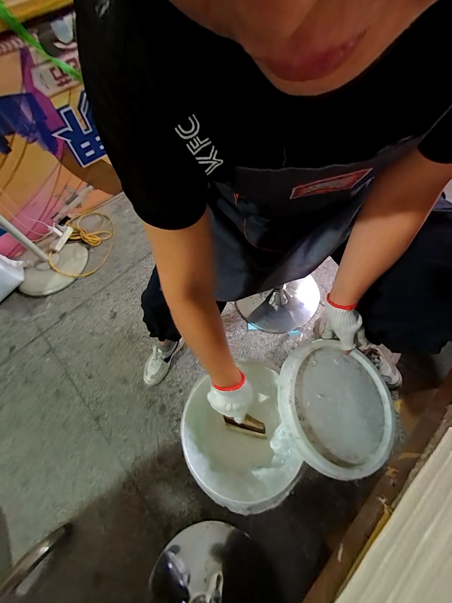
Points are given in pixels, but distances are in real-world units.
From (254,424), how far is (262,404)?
0.087 m

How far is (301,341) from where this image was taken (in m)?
1.000

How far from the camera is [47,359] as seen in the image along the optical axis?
3.474 feet

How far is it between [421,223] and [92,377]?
115.5 cm

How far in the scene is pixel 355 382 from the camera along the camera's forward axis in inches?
19.99

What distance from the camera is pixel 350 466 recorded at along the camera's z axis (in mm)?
430

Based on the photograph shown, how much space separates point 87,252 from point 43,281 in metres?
0.256

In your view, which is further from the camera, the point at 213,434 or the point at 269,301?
the point at 269,301

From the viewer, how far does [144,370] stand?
98.0 centimetres

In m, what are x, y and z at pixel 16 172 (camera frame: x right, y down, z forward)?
(-0.942, -0.581, 1.085)

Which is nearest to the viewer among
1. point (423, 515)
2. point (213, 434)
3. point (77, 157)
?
point (423, 515)

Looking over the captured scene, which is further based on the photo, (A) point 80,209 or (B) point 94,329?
(A) point 80,209

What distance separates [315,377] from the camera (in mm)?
482

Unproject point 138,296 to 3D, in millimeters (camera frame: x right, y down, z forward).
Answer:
(-431, -25, 1193)

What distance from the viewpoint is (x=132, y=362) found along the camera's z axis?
1028mm

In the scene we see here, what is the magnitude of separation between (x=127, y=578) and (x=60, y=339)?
2.896ft

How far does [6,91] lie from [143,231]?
710 millimetres

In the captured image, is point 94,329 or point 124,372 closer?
point 124,372

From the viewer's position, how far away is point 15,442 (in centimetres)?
90.5

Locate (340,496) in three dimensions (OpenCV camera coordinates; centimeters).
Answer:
(36.5, 62.2, 76.9)

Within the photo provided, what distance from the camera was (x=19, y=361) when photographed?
1064 millimetres

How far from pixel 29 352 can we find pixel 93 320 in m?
0.297

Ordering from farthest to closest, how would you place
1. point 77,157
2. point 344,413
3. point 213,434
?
point 77,157, point 213,434, point 344,413
